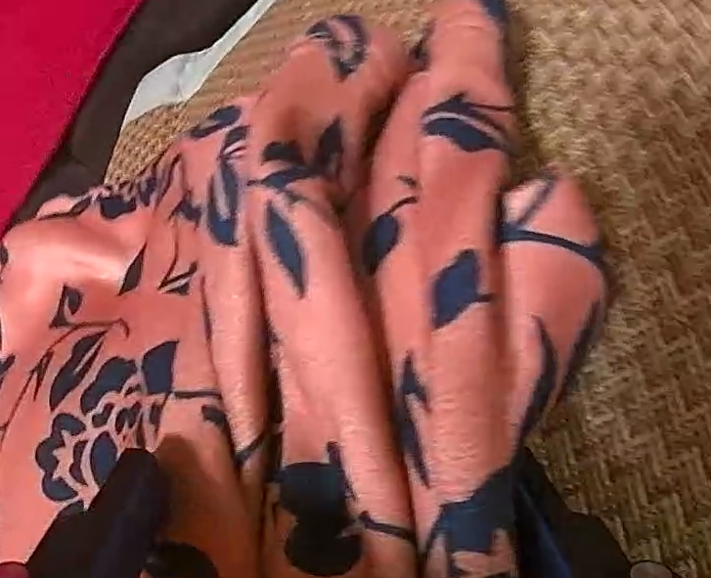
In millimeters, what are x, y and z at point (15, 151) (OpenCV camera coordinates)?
(-338, -139, 522)

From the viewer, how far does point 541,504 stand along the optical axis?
0.09 metres

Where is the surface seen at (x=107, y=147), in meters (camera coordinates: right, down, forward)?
(-0.223, -0.128, 0.500)

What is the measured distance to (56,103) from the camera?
1.574ft

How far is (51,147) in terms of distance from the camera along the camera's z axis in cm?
50.9

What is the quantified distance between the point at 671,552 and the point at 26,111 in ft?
1.91

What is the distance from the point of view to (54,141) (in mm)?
504

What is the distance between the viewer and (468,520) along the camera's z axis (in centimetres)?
8.5

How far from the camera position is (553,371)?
0.10 m

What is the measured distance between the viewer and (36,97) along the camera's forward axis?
0.48 metres

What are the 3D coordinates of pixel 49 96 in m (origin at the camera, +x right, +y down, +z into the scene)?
(-0.275, -0.176, 0.475)

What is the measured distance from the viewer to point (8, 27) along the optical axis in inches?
16.99

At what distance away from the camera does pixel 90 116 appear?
48.0cm
